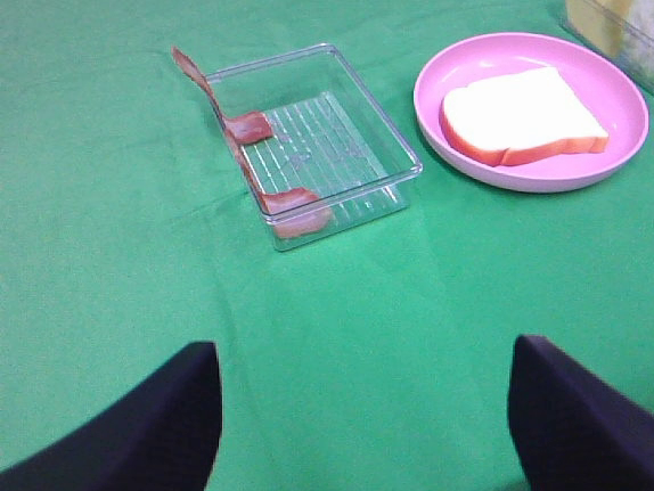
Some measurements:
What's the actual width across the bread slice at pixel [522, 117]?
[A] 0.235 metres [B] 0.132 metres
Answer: B
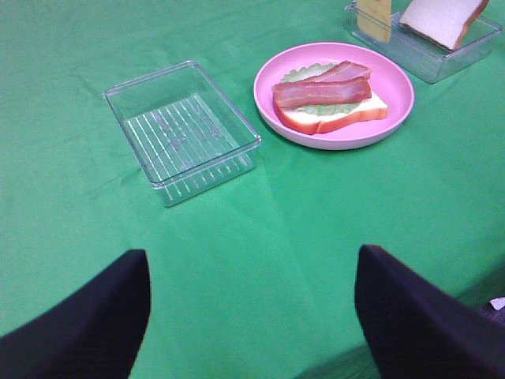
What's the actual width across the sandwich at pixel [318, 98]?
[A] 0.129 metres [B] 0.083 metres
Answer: A
